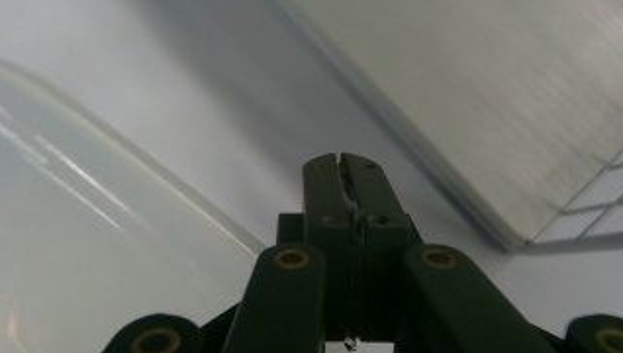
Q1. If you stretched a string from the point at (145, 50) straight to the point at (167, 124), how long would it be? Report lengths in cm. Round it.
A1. Approximately 3 cm.

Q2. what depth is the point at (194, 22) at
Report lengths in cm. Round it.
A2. Somewhere near 17 cm.

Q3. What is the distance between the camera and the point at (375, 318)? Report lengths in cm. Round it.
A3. Approximately 8 cm.

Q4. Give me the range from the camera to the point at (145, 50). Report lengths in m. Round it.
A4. The point at (145, 50) sits about 0.17 m away.

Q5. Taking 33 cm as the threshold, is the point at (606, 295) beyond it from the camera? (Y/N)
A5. N

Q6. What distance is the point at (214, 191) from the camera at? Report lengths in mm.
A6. About 158 mm.

